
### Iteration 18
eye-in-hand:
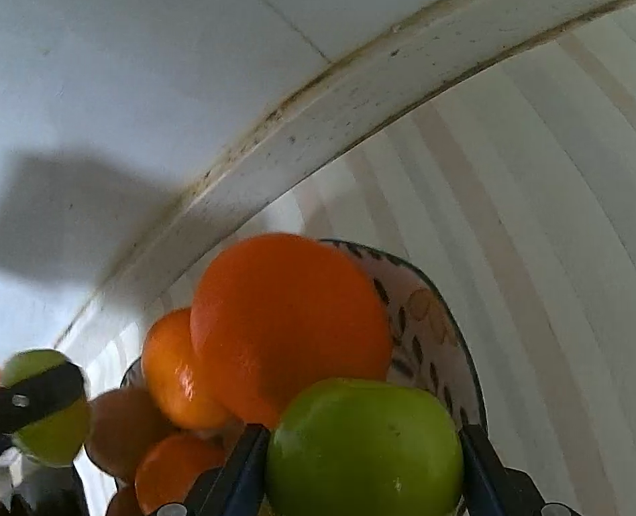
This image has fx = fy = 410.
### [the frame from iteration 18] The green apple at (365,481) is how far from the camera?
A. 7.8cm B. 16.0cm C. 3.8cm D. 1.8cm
A. 7.8cm

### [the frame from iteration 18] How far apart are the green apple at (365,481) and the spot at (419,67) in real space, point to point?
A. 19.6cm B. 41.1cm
A. 19.6cm


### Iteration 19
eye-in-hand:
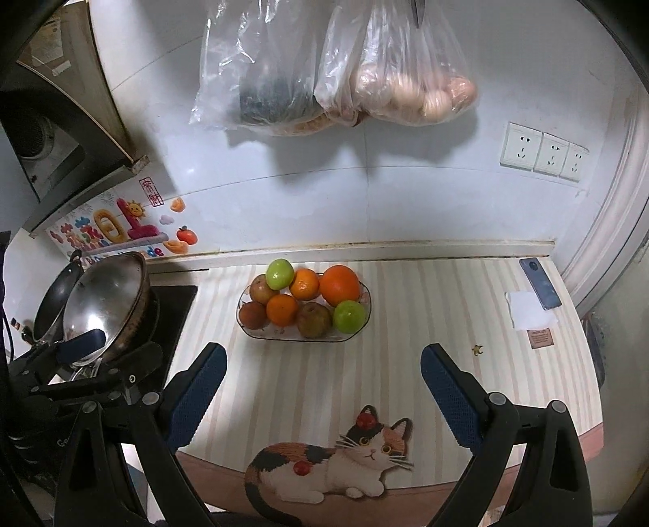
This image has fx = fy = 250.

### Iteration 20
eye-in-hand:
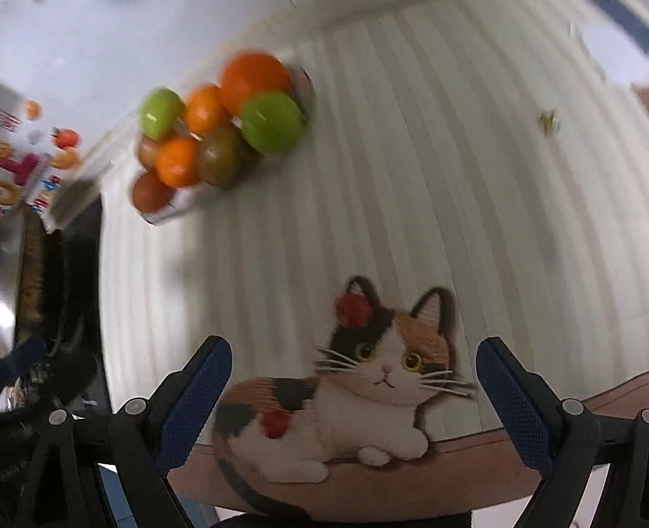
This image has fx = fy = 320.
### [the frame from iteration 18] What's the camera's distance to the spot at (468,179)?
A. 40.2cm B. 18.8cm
B. 18.8cm

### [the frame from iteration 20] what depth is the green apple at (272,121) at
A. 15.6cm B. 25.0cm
B. 25.0cm

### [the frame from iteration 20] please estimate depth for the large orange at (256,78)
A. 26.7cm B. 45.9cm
A. 26.7cm

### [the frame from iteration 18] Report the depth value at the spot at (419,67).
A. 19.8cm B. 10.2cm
A. 19.8cm

